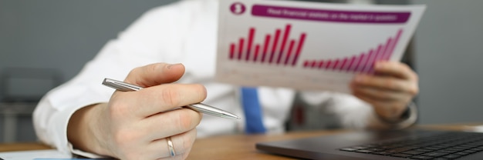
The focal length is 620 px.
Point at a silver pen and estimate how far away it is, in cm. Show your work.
Pixel: (192, 106)
Endpoints: (103, 81), (238, 118)
Size in the image = √((238 − 103)² + (118 − 81)²) = 140 px
Physical size ≈ 13.8 cm
Distance = focal length × physical size / size in the image = 620 × 13.8 / 140 = 61.1 cm
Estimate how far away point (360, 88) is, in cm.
101.0
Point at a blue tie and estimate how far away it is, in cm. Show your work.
Pixel: (251, 111)
Endpoints: (248, 87), (255, 133)
Size in the image = √((255 − 248)² + (133 − 87)²) = 47 px
Physical size ≈ 8.2 cm
Distance = focal length × physical size / size in the image = 620 × 8.2 / 47 = 108.2 cm
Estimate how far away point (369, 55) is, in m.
0.947
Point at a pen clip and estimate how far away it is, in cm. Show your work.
Pixel: (120, 85)
Endpoints: (103, 81), (141, 88)
Size in the image = √((141 − 103)² + (88 − 81)²) = 39 px
Physical size ≈ 3.9 cm
Distance = focal length × physical size / size in the image = 620 × 3.9 / 39 = 62.0 cm
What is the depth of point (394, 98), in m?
1.035
